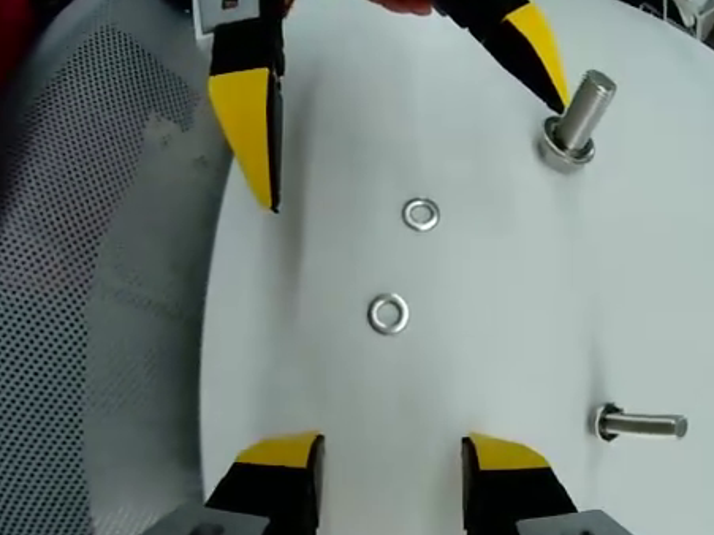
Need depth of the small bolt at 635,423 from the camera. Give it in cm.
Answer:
Around 9.2 cm
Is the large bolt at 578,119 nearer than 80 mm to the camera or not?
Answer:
No
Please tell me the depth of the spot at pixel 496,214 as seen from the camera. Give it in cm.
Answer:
Around 16.8 cm
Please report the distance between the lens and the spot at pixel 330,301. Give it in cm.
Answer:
Around 16.3 cm
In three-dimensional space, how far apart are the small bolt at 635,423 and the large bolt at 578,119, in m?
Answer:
Around 0.154 m
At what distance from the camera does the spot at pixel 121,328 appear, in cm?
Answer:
Around 16.3 cm
